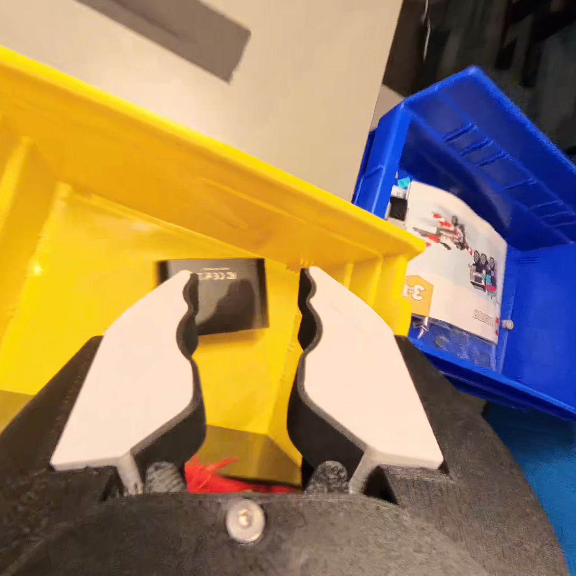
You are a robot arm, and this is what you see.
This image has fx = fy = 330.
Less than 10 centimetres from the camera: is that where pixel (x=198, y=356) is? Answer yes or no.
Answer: No.
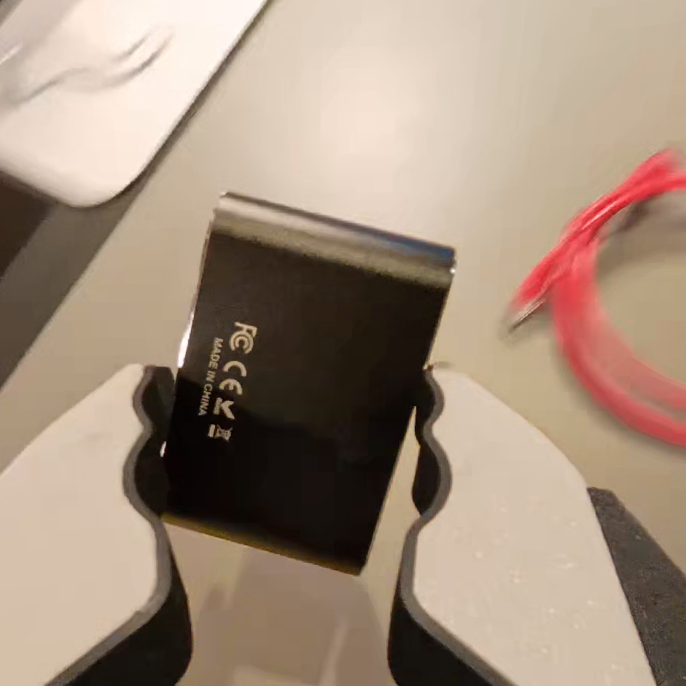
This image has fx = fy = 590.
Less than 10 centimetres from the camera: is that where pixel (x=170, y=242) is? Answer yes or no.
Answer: No.
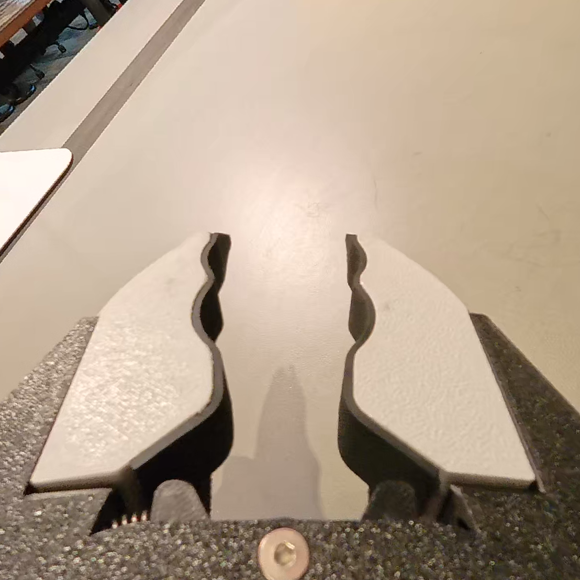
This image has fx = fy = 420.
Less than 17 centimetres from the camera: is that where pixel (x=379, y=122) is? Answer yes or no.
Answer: No.
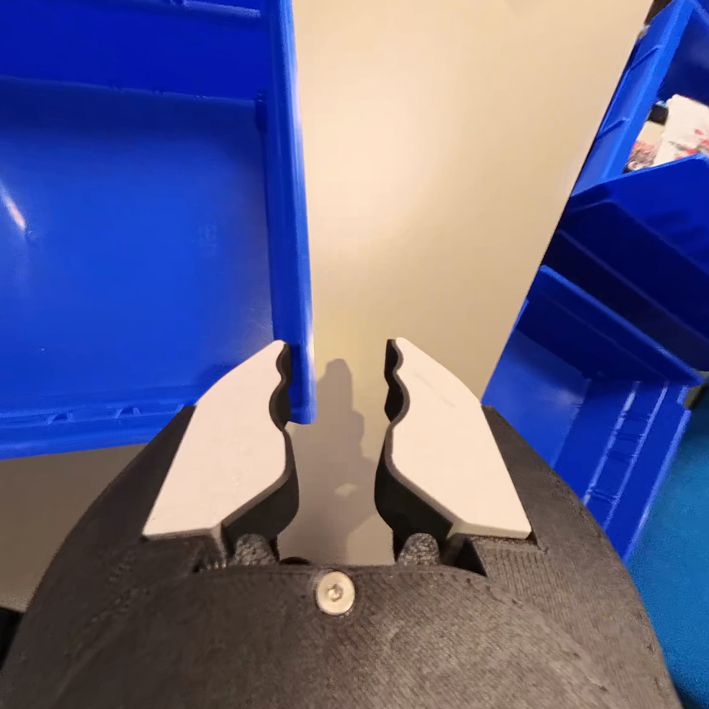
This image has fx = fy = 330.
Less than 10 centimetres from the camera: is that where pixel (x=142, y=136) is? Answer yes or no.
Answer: No.
